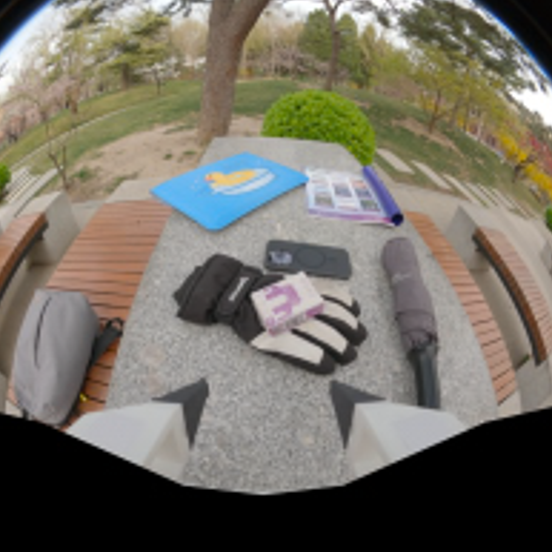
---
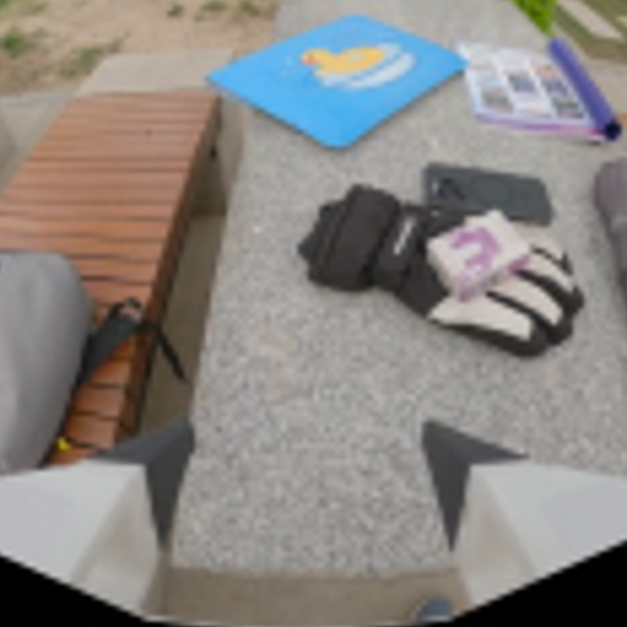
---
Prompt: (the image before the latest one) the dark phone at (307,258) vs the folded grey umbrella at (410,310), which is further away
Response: The dark phone.

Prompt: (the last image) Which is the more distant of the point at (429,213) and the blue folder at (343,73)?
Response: The blue folder at (343,73).

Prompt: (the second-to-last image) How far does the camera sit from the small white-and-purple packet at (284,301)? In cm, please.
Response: 29.4 cm.

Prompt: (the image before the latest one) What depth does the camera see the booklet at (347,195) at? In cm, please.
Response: 60.6 cm.

